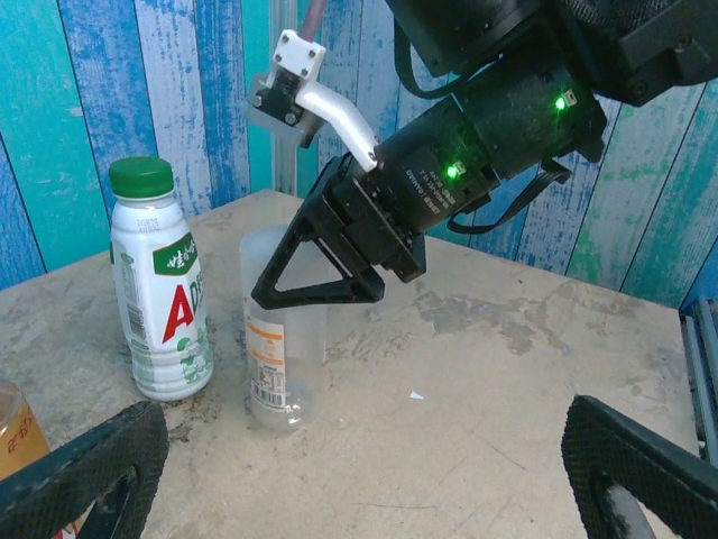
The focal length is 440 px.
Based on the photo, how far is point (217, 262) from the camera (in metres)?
0.598

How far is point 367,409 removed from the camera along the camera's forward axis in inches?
15.35

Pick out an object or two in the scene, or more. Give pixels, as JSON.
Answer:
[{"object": "clear bottle", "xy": [281, 358]}]

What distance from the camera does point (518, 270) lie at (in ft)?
2.124

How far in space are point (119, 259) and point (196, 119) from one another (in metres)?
0.453

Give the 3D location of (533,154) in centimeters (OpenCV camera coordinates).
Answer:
(8.5, -5.7, 21.4)

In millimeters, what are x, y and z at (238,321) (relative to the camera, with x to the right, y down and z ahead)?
(-136, 57, 486)

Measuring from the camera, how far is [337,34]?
2.436ft

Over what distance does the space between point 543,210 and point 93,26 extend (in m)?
0.658

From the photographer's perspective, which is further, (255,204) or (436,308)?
(255,204)

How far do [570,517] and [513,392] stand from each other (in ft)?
0.405

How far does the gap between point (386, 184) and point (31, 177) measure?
495 millimetres

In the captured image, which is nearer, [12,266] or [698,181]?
[12,266]

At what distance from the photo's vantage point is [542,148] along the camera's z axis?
0.697 feet

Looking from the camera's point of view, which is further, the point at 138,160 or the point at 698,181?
the point at 698,181

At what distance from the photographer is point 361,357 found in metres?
0.450

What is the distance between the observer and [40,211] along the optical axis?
0.531m

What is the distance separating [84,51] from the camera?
1.720 ft
